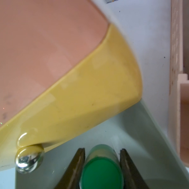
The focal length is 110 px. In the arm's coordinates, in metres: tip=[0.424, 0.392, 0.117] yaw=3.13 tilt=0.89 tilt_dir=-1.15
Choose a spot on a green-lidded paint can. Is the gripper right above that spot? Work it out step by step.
Green-lidded paint can: at (102, 172)
Going straight down, the gripper lands at: (100, 154)
Offset right in the picture ≈ 0.012 m
Offset up in the picture ≈ -0.006 m
Picture right, in the arm's axes = (cos(yaw), sin(yaw)) = (cos(3.13), sin(3.13)) = (-1.000, 0.012)
Picture up, in the arm's axes = (-sin(yaw), cos(yaw)) = (-0.012, -1.000)
Move = offset right × picture right + offset up × picture up = 0.012 × (-1.000, 0.012) + (-0.006) × (-0.012, -1.000) = (-0.012, 0.006) m
Goal = tip + move = (0.424, 0.392) + (-0.012, 0.006) = (0.412, 0.398) m
Distance to move = √((-0.012)² + 0.006²) = 0.013 m
Lined up (within 0.02 m)? 0.013 < 0.02, so yes
